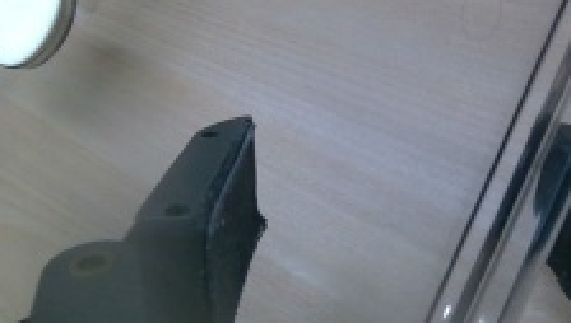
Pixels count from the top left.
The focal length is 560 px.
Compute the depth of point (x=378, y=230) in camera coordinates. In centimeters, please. About 12.6 centimeters
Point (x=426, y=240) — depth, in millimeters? About 120 millimeters
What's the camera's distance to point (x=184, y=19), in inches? About 7.0 inches
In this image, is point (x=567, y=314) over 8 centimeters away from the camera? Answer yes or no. Yes
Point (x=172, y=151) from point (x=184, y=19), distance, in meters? About 0.046 meters
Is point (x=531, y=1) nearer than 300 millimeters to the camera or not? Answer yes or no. Yes
